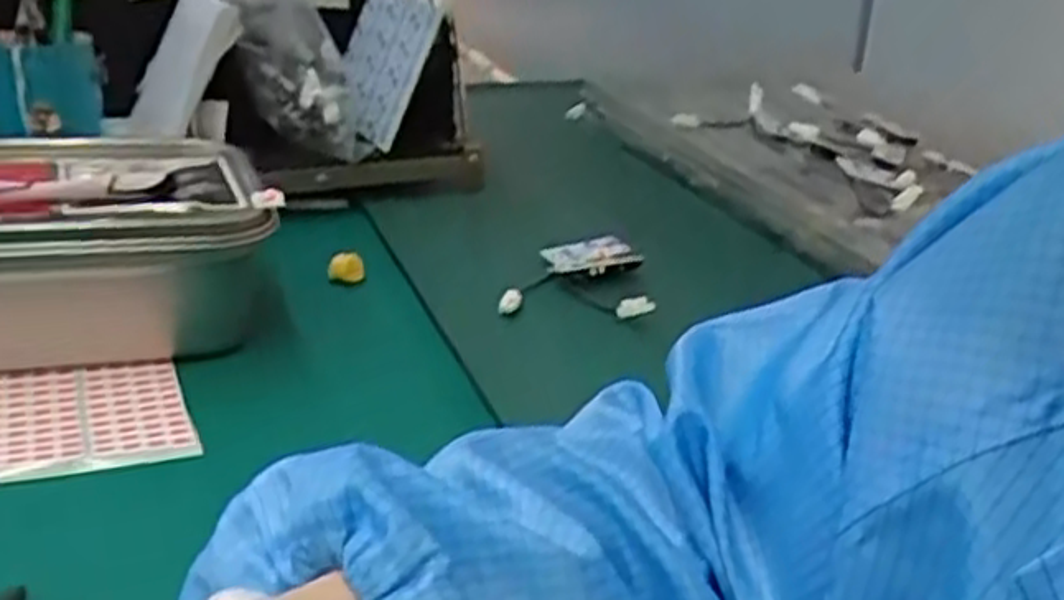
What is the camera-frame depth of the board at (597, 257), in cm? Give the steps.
Opposite edges: (548, 270), (637, 252)
Physical size across the line of sight ~ 6.3 cm
Apparent size = sqrt((637 - 548)**2 + (270 - 252)**2) = 91 px
Focal length ~ 1050 px
Depth = focal length * physical size / apparent size = 1050 * 6.3 / 91 = 72.7 cm
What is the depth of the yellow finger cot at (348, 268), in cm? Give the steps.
Opposite edges: (327, 270), (365, 270)
Physical size across the line of sight ~ 2.6 cm
Apparent size = 365 - 327 = 38 px
Depth = focal length * physical size / apparent size = 1050 * 2.6 / 38 = 71.8 cm
